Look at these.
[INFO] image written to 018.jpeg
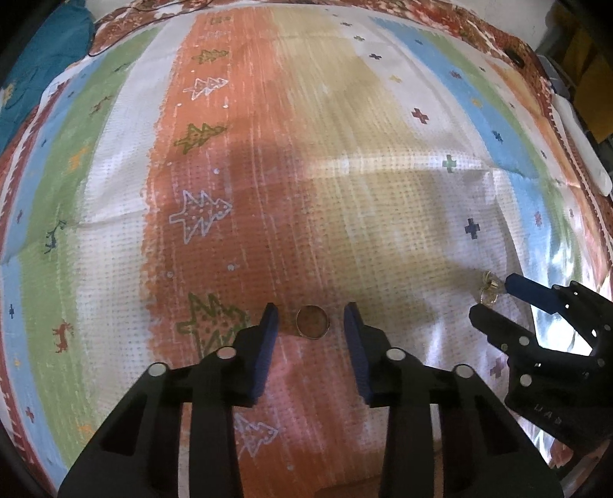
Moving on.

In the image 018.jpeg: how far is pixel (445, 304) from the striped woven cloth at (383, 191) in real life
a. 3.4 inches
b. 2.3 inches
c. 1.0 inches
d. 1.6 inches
a
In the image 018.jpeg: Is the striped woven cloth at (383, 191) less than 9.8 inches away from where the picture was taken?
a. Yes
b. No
a
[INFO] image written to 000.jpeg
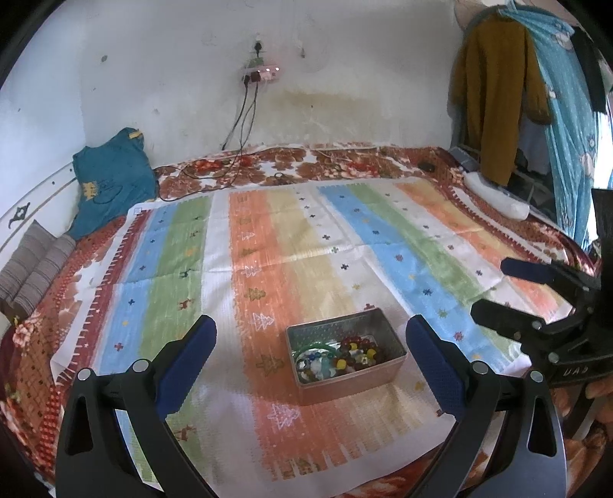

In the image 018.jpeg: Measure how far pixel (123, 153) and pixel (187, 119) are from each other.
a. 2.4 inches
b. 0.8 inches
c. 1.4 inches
a
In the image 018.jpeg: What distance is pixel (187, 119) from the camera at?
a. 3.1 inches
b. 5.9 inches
b
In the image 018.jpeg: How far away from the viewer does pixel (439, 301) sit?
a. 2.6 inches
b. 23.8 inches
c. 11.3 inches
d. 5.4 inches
d
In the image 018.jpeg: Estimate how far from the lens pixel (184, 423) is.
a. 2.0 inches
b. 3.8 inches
b
